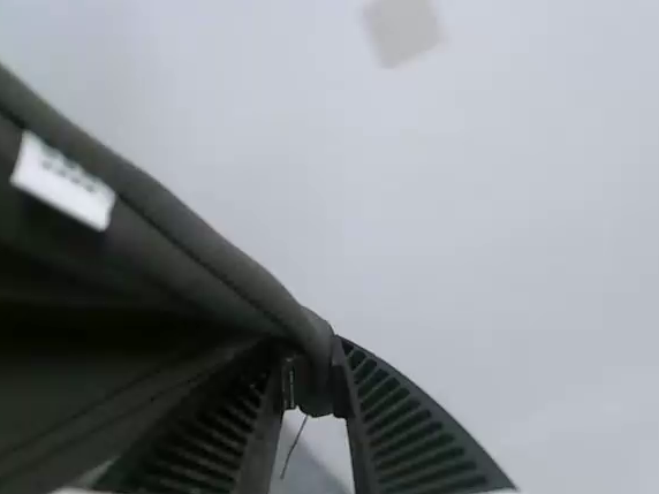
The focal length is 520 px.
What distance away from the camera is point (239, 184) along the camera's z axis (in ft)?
1.68

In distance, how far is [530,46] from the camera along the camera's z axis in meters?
0.39

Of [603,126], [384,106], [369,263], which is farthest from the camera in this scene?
[369,263]

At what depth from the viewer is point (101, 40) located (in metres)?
0.50

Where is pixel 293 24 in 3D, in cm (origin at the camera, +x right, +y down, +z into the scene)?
(-3.0, -18.6, 44.1)

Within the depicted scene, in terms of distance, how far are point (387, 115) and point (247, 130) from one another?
0.440 feet

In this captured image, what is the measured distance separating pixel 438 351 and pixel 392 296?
74 millimetres

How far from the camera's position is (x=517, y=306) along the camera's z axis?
1.534 feet

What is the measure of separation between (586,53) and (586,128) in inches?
2.15

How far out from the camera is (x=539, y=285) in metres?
0.45

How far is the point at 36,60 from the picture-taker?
1.724 ft

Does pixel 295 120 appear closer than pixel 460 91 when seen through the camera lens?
No

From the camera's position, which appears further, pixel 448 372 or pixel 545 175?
pixel 448 372

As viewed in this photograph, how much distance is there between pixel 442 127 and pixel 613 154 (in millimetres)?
133

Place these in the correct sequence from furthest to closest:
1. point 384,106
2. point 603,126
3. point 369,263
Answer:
point 369,263, point 384,106, point 603,126

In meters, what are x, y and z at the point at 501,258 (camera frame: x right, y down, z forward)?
(0.153, 0.010, 0.456)

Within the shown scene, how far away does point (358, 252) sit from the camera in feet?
1.63

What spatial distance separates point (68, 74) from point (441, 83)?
14.29 inches

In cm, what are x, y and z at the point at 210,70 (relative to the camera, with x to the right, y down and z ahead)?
(-10.7, -15.9, 47.9)

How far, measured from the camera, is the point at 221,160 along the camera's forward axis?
50.8 centimetres

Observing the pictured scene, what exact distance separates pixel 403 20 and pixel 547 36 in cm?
10.9

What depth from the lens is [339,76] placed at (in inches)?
17.46
